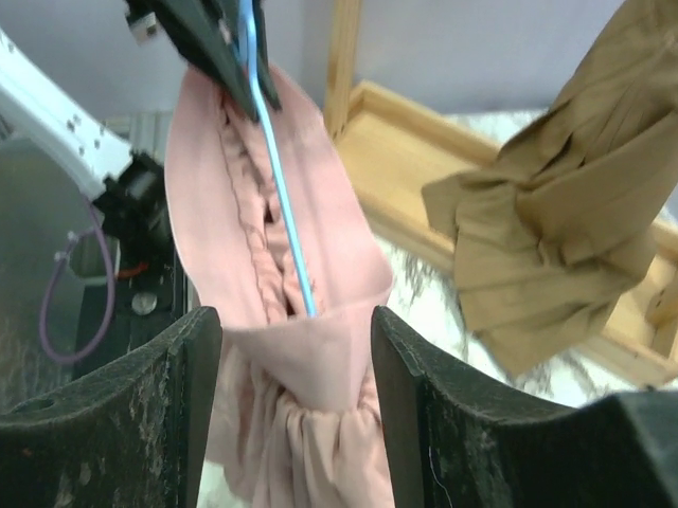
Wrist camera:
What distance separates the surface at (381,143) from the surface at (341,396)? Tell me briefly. Around 637 mm, point to point.
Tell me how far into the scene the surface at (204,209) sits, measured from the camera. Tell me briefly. 259 mm or so.
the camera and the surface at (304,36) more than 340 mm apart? Yes
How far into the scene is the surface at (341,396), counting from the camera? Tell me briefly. Around 187 mm.
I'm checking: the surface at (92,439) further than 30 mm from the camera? Yes
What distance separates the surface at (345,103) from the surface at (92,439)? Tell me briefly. approx 702 mm
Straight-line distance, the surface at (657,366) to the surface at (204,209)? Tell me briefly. Approximately 531 mm.
